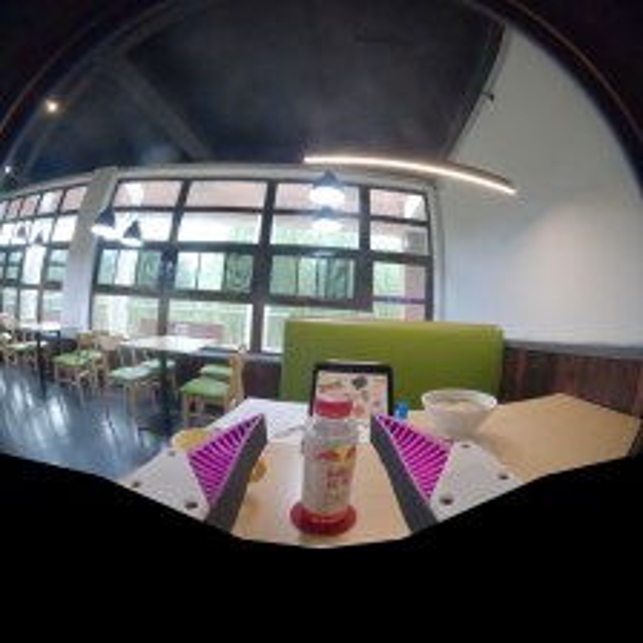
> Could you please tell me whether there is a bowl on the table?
Yes, there is a bowl on the right side of the table.
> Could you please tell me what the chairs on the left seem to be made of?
The chairs seem to have wooden frames with padded seats.
> How far does the small dark upright sign at column 351, row 383 lie from the point of view of this shot? (Unit: m) Just the number.
0.76
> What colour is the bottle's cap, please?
Pinkish red
